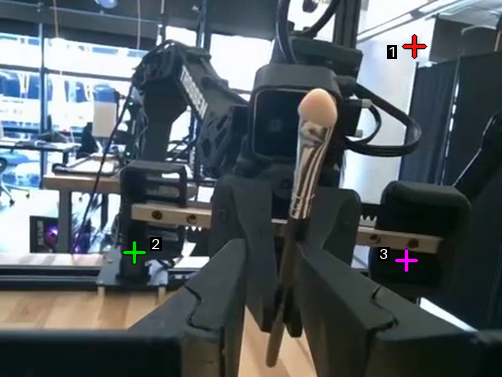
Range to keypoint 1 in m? 3.46
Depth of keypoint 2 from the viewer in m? 0.22
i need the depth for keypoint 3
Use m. 0.21
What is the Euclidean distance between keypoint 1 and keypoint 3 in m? 3.80
